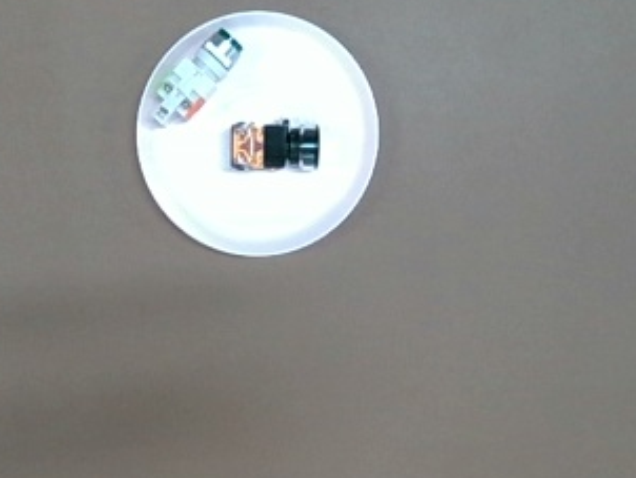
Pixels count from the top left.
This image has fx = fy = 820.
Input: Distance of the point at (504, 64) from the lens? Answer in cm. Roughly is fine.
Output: 65 cm
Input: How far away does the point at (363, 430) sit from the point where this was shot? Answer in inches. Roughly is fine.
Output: 26 in
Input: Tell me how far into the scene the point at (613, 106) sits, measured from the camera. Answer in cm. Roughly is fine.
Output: 66 cm
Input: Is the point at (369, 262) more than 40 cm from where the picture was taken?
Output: Yes
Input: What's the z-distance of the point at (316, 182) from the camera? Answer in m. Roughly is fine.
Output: 0.64 m
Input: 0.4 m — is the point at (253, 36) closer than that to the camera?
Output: No
